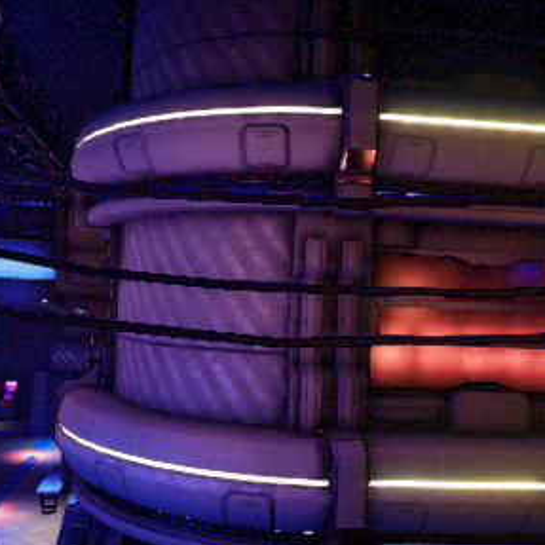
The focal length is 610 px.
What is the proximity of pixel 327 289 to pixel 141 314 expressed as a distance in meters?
7.65

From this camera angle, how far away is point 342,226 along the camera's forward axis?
8.60m

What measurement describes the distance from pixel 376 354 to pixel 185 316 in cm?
289

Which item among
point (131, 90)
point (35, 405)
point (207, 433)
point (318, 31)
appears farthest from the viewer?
point (35, 405)

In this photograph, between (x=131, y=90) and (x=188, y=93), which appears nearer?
(x=188, y=93)

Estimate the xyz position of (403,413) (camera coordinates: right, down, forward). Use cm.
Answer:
(185, 201, 894)

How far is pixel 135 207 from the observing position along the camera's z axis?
8.96 meters

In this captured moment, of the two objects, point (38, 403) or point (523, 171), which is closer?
point (523, 171)

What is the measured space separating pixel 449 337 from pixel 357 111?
5921mm

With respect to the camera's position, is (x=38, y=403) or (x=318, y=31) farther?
(x=38, y=403)

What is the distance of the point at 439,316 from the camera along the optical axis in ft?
30.5

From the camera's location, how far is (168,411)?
912 cm

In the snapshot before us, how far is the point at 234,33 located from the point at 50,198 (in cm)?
2184

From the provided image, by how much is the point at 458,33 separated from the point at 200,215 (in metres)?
4.86

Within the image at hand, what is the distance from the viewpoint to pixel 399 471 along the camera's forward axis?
7.88 meters

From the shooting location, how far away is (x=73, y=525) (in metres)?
15.3

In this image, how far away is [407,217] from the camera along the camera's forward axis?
8609mm

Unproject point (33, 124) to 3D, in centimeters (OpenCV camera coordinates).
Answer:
(-560, -346, 1371)

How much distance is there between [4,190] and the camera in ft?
91.8

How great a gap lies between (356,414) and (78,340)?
70.5 ft

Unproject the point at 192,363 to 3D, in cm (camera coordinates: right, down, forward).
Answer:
(-121, 134, 896)

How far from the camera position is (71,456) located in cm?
918

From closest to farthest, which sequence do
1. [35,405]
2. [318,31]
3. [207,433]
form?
1. [207,433]
2. [318,31]
3. [35,405]
